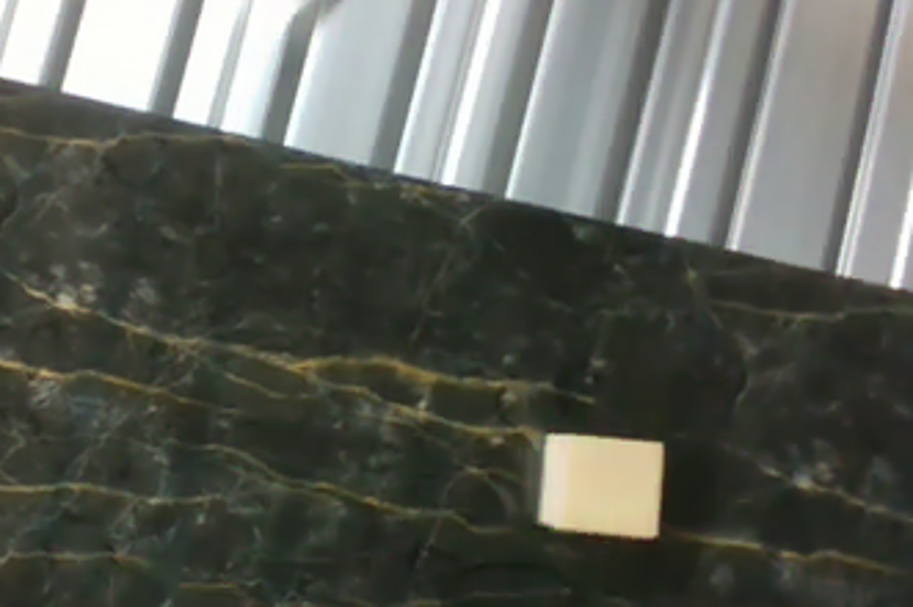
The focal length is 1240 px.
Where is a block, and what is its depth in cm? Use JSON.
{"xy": [602, 473], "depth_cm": 39.8}
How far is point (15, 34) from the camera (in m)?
0.44
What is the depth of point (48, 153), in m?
0.43
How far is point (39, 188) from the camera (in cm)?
43.2
